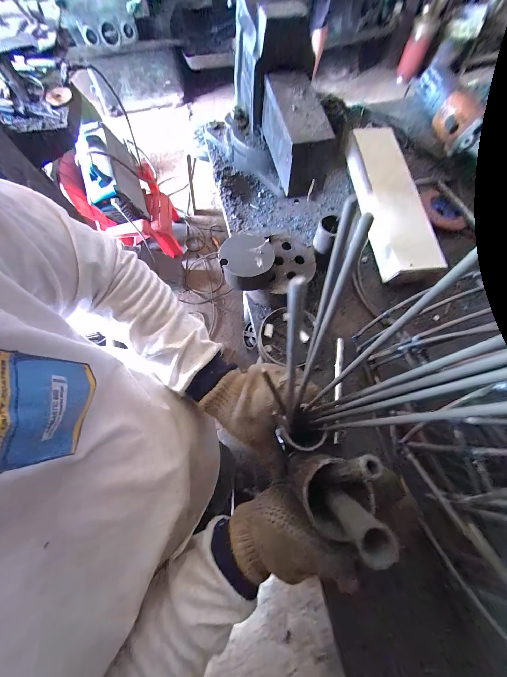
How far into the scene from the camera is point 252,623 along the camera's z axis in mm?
464

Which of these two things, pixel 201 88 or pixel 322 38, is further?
pixel 201 88

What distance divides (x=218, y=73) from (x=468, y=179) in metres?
2.438

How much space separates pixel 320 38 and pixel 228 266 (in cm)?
226.3

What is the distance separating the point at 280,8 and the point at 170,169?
1.975 meters

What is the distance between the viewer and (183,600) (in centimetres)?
21.9

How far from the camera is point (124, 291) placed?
25.9 cm

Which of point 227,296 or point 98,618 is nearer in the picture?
point 98,618

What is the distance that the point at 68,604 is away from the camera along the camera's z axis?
6.12 inches

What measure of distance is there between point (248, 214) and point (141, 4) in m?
1.987

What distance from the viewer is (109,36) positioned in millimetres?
1581

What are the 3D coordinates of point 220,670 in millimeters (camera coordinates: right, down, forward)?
(-53, 524, 384)

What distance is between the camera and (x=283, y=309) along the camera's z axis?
36.4 centimetres

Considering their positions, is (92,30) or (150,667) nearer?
(150,667)

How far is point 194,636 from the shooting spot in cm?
20.3

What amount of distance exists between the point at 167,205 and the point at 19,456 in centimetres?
163.6

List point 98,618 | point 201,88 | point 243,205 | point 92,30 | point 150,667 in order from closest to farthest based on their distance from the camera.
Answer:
point 98,618, point 150,667, point 243,205, point 92,30, point 201,88

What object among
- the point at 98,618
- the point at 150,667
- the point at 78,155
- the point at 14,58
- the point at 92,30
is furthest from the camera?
the point at 92,30

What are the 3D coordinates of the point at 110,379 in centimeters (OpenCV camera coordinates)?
(-13.1, 3.8, 22.3)

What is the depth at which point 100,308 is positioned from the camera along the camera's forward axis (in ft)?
0.839

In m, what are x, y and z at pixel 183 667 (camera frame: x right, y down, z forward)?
(-0.058, 0.268, 0.198)

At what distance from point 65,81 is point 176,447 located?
1172 mm

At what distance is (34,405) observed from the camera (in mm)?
150
